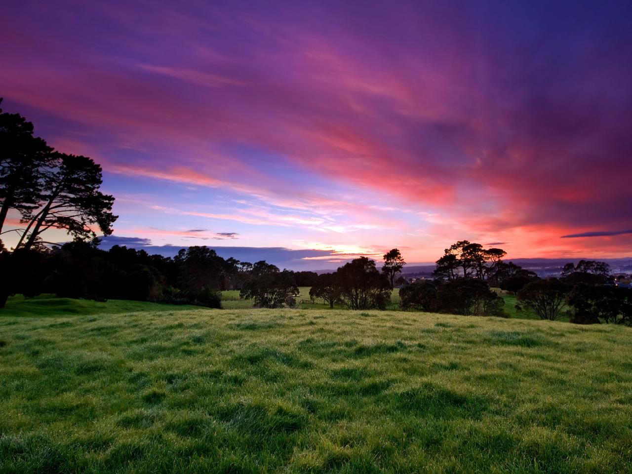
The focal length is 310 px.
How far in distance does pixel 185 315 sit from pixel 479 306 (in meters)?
62.8

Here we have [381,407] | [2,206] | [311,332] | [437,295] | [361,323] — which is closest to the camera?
[381,407]

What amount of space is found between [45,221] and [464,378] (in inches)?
1981

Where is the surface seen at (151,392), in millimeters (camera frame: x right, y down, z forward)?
(-4380, 4131, 8164)

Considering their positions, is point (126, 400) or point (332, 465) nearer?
point (332, 465)

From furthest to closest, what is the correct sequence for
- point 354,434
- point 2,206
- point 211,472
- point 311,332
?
point 2,206
point 311,332
point 354,434
point 211,472

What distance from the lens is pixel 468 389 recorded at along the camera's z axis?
26.5 feet

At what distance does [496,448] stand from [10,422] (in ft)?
32.1

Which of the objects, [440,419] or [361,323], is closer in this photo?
[440,419]

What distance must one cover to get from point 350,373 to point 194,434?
16.4ft

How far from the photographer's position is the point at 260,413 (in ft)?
22.1

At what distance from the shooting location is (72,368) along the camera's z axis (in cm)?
1043

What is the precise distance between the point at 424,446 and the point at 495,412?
2.51 metres

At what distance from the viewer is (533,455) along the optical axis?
209 inches

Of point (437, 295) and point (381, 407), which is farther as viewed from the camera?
point (437, 295)

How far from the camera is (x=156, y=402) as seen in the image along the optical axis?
776 centimetres

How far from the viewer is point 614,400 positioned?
759 centimetres

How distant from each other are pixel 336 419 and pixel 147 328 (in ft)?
48.9

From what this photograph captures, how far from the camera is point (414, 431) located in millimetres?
6109

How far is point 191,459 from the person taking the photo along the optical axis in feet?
16.8

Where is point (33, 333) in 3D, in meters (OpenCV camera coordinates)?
(-16.08, 5.47, 17.48)

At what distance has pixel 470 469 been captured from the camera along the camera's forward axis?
4.89m

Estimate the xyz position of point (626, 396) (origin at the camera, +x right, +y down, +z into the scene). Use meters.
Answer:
(7.93, 4.07, 7.83)
